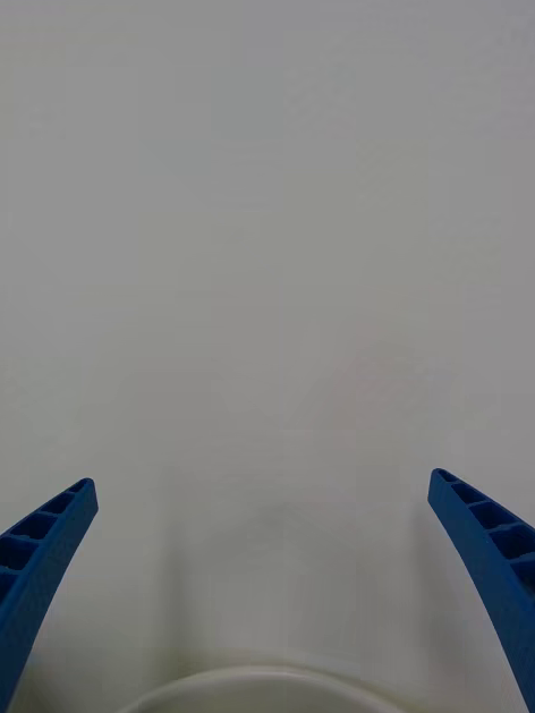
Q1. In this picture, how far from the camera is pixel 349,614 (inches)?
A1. 7.9in

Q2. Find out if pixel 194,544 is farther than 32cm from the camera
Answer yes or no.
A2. no

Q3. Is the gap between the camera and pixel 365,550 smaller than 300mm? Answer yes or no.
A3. yes

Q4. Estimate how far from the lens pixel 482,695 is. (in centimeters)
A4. 19.6cm

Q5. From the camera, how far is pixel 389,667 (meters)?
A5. 0.203m

